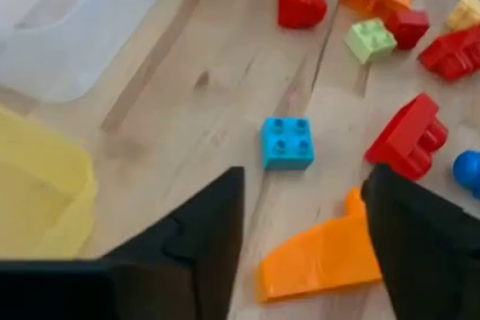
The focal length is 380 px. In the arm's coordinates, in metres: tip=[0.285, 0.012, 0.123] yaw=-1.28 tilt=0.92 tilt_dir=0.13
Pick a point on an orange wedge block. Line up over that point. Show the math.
Orange wedge block: pixel (323, 253)
Where the gripper would land: (239, 266)
Error right in the picture ≈ 0.044 m
Error up in the picture ≈ 0.003 m
Picture right, in the arm's axes = (cos(yaw), sin(yaw)) = (cos(-1.28), sin(-1.28)) = (0.287, -0.958)
Picture up, in the arm's axes = (-sin(yaw), cos(yaw)) = (0.958, 0.287)
Move = error right × picture right + error up × picture up = 0.044 × (0.287, -0.958) + 0.003 × (0.958, 0.287) = (0.016, -0.041) m
New position = tip + move = (0.285, 0.012) + (0.016, -0.041) = (0.301, -0.029) m
Distance to move = √(0.016² + (-0.041)²) = 0.044 m
Lined up to begin with (within 0.02 m)? 0.044 ≥ 0.02, so no
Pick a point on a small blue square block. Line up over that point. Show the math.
Small blue square block: pixel (287, 141)
Where the gripper would land: (239, 266)
Error right in the picture ≈ 0.027 m
Error up in the picture ≈ 0.077 m
Picture right, in the arm's axes = (cos(yaw), sin(yaw)) = (cos(-1.28), sin(-1.28)) = (0.287, -0.958)
Picture up, in the arm's axes = (-sin(yaw), cos(yaw)) = (0.958, 0.287)
Move = error right × picture right + error up × picture up = 0.027 × (0.287, -0.958) + 0.077 × (0.958, 0.287) = (0.082, -0.004) m
New position = tip + move = (0.285, 0.012) + (0.082, -0.004) = (0.367, 0.008) m
Distance to move = √(0.082² + (-0.004)²) = 0.082 m
Lined up to begin with (within 0.02 m)? 0.082 ≥ 0.02, so no
